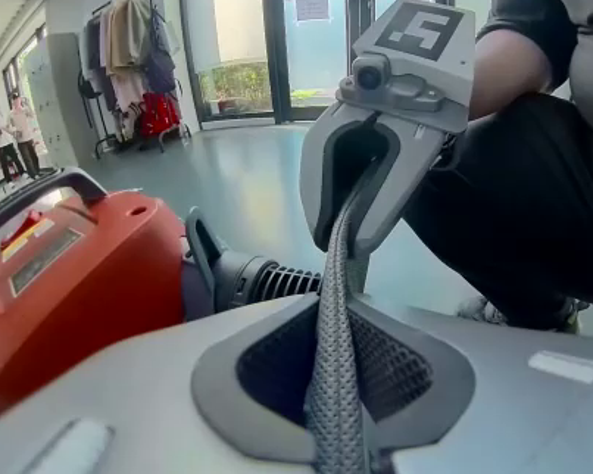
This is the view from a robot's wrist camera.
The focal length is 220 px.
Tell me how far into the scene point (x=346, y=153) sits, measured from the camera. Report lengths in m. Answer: Roughly 0.15 metres
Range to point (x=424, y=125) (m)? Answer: Roughly 0.11 metres
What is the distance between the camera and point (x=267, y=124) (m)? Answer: Roughly 1.88 metres
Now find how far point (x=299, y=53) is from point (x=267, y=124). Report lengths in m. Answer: Roughly 0.70 metres
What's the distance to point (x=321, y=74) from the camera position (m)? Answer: Roughly 1.57 metres
